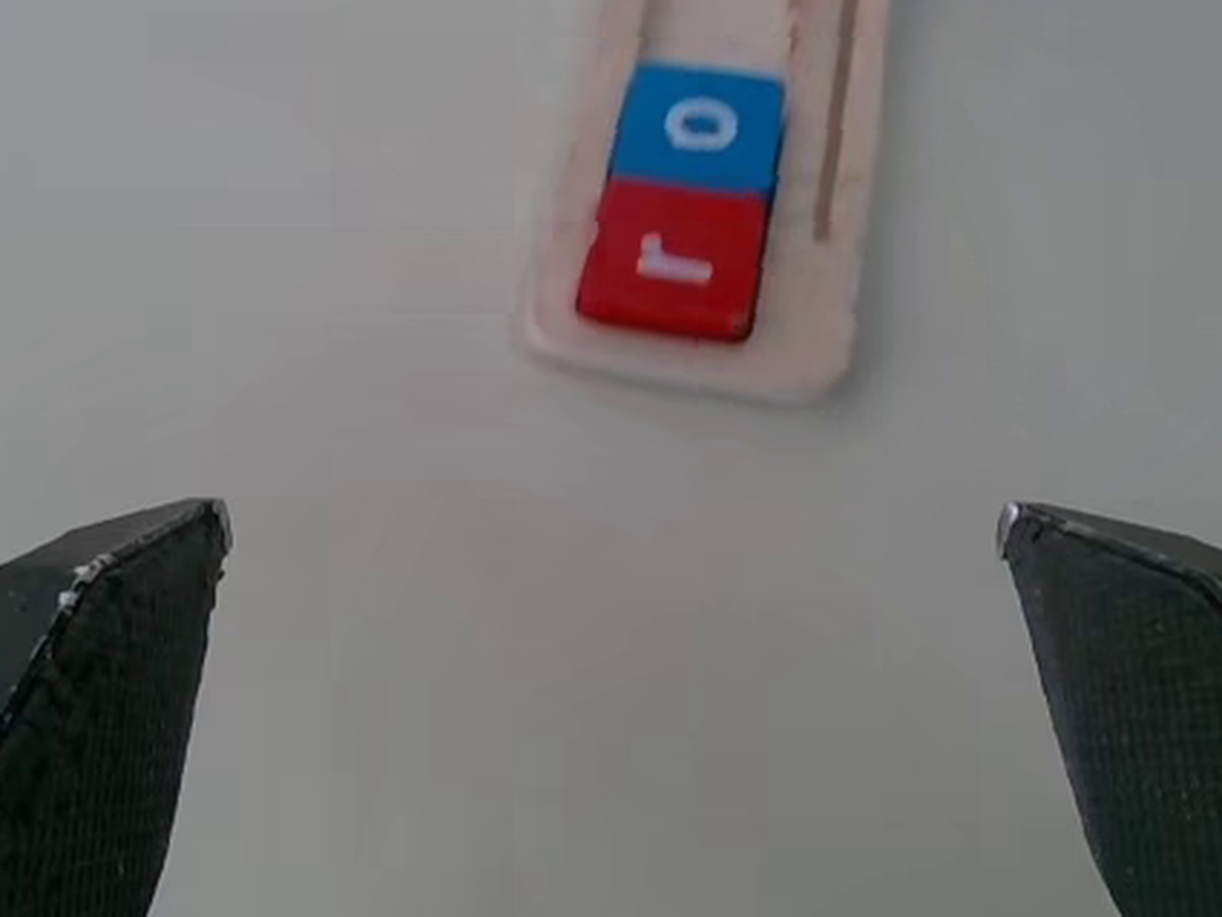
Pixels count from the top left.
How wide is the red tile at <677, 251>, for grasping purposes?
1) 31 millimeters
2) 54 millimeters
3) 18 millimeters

1

